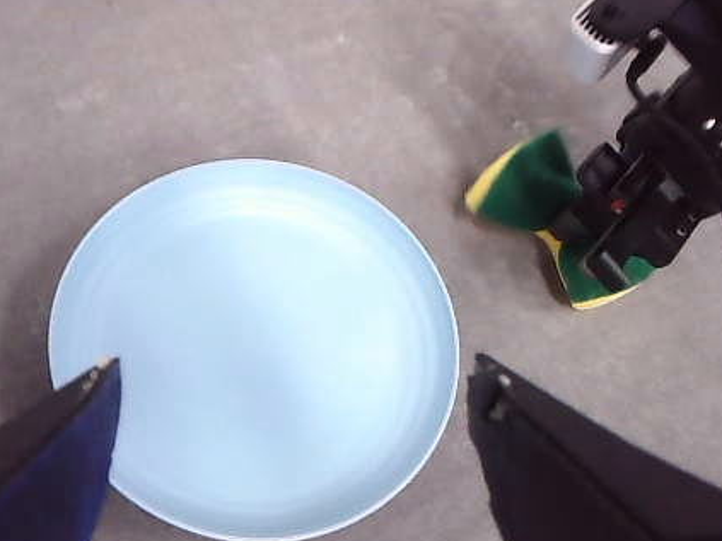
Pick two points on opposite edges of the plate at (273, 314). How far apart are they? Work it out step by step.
Physical size ≈ 20.1 cm
Edges: (160, 180), (358, 519)
Size in the image = sqrt((358 - 160)^2 + (519 - 180)^2) = 393 px
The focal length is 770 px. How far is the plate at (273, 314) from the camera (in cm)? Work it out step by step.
Depth = focal length * physical size / size in the image = 770 * 20.1 / 393 = 39.4 cm
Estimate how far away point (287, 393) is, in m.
0.39
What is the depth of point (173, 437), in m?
0.37
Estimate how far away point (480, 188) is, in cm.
44.6
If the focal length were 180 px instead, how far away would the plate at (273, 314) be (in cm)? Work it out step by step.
Depth = focal length * physical size / size in the image = 180 * 20.1 / 393 = 9.2 cm
